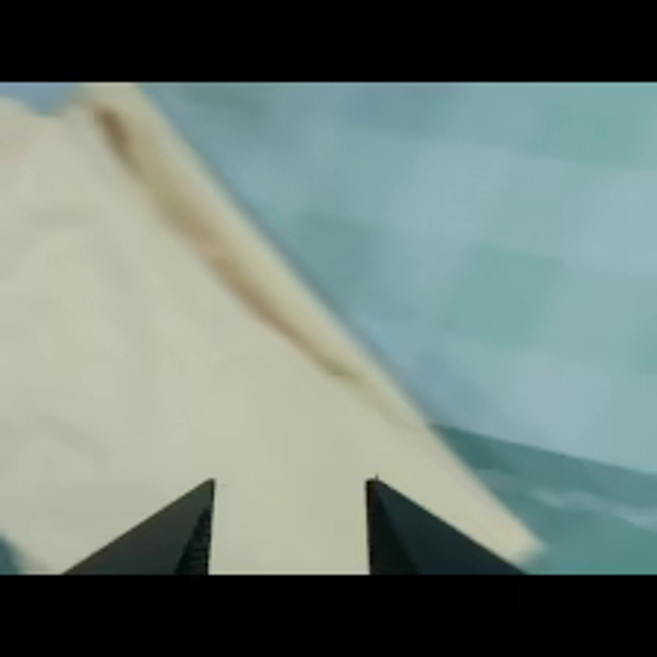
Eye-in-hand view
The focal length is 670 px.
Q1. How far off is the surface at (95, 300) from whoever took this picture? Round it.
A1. I'd estimate 0.32 m.

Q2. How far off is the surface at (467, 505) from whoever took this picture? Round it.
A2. I'd estimate 0.29 m.

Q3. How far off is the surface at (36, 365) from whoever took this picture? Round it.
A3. I'd estimate 0.33 m.

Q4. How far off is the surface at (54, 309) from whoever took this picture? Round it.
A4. I'd estimate 0.32 m.

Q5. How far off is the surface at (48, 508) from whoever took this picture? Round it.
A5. I'd estimate 0.33 m.

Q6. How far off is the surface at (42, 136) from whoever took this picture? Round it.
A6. I'd estimate 0.32 m.

